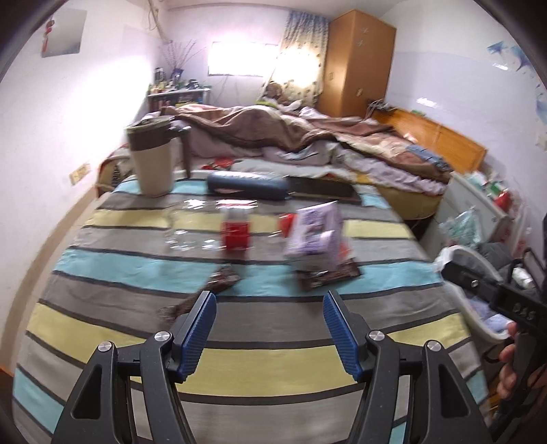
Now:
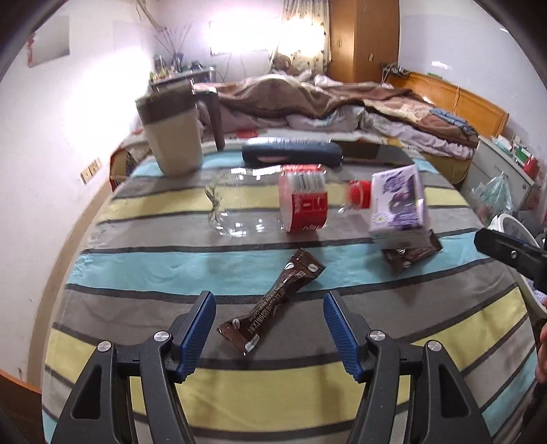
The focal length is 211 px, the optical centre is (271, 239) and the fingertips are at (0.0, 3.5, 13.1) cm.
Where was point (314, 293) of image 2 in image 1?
[232, 297]
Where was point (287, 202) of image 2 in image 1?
[223, 228]
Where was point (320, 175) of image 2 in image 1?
[246, 209]
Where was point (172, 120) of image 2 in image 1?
[151, 150]
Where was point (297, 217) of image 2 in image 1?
[228, 240]
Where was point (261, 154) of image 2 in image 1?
[219, 186]
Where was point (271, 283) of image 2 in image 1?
[200, 286]
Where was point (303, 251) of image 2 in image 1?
[229, 266]
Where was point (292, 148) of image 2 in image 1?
[244, 183]
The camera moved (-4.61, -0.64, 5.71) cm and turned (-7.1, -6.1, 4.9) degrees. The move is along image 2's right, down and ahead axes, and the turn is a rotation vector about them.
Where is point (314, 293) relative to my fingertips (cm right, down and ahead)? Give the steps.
Match in image 1: (232, 297)
Lens distortion: small
Corrected for the turn = (232, 297) rotated by (7.1, 6.1, -4.9) degrees = (259, 271)
Disparity in x = 259 - 314 = -55 px
Pixels from centre = 259 - 271 = -12 px
Depth = (focal length · move right - pixels from centre · move ahead) / disparity = (211 · (-4.61) - (-12) · 5.71) / (-55) = (-972.71 - (-68.52)) / (-55) = -904.19 / (-55) = 16.4 cm
Right of the camera ≈ 3.5 cm
Down from the camera ≈ 4.3 cm
From the fingertips = (right, down, depth) - fingertips = (3.5, 4.3, 16.4) - (0.0, 3.5, 13.1) = (3.5, 0.8, 3.3) cm
Between the fingers? no
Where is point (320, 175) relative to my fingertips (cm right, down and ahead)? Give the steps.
Match in image 1: (246, 209)
Lens distortion: small
Corrected for the turn = (246, 209) rotated by (7.1, 6.1, -4.9) degrees = (265, 183)
Disparity in x = 265 - 320 = -55 px
Pixels from centre = 265 - 271 = -6 px
Depth = (focal length · move right - pixels from centre · move ahead) / disparity = (211 · (-4.61) - (-6) · 5.71) / (-55) = (-972.71 - (-34.26)) / (-55) = -938.45 / (-55) = 17.1 cm
Right of the camera ≈ 4.2 cm
Down from the camera ≈ -5.5 cm
From the fingertips = (right, down, depth) - fingertips = (4.2, -5.5, 17.1) - (0.0, 3.5, 13.1) = (4.2, -9.0, 4.0) cm
Between the fingers? no
